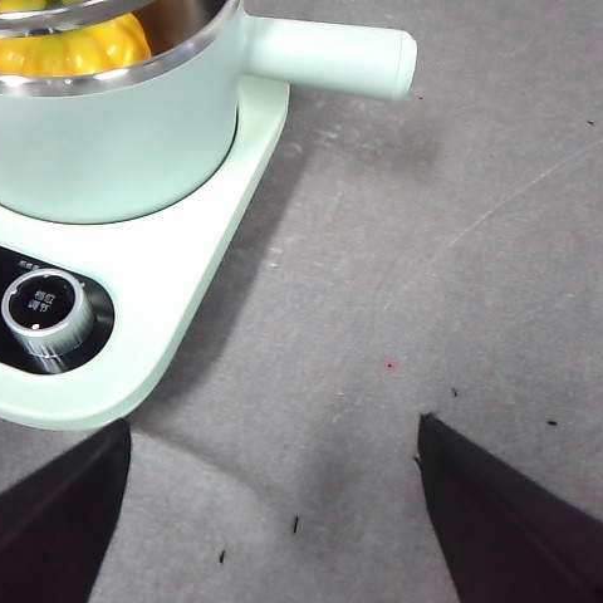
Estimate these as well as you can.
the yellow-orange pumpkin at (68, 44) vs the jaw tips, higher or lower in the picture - Higher
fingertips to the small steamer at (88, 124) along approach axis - 13.1 centimeters
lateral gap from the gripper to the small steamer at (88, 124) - Left 7.4 centimeters
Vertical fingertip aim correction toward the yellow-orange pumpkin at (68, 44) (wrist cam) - Up
